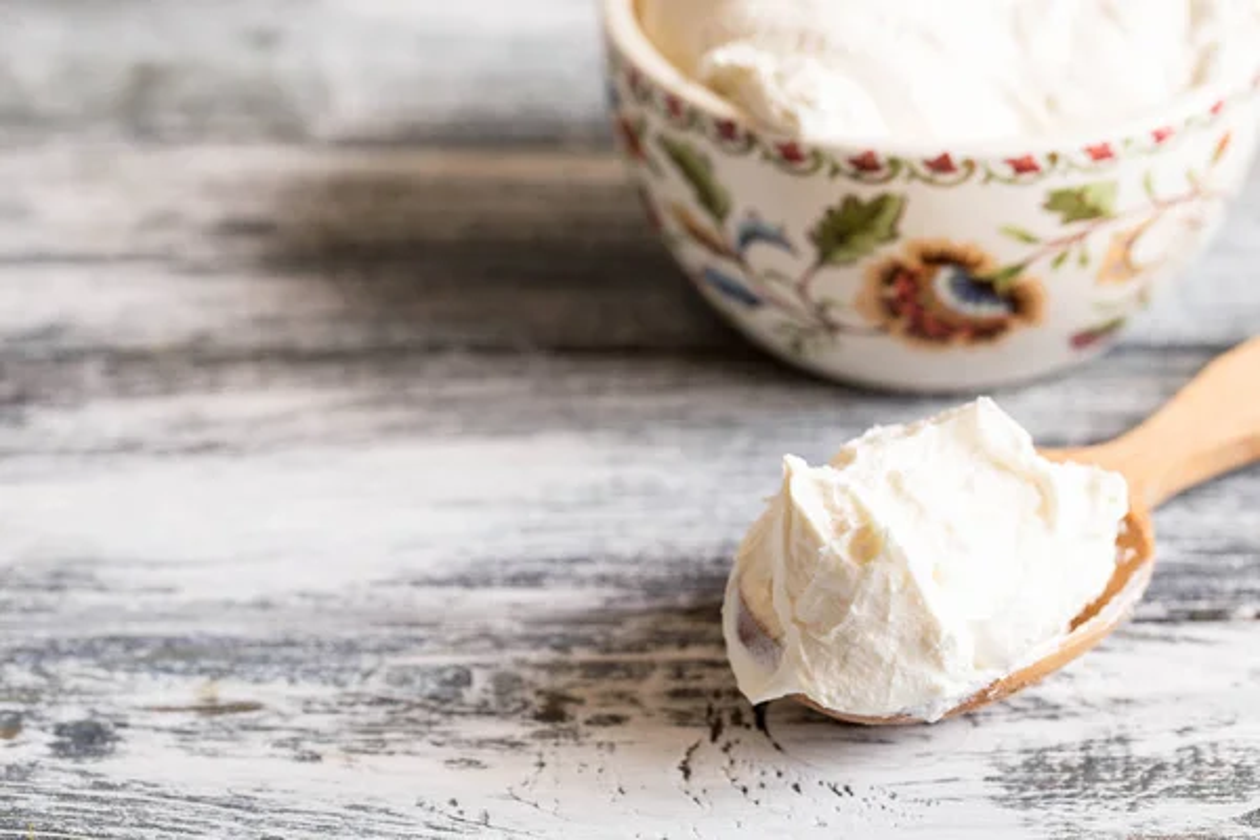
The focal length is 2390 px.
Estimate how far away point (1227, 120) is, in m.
0.377
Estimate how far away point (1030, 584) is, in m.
0.340
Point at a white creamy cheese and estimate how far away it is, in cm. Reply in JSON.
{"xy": [920, 563], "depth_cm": 33.2}
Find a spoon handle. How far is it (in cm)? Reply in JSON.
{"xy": [1193, 431], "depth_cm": 38.5}
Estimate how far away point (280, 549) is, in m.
0.400
